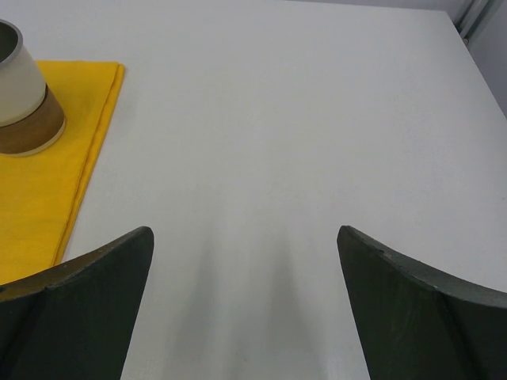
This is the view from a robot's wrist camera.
To line up with the cup located at column 20, row 95, the gripper must shift left.
The range from the camera to the cup located at column 20, row 95 is 0.229m.
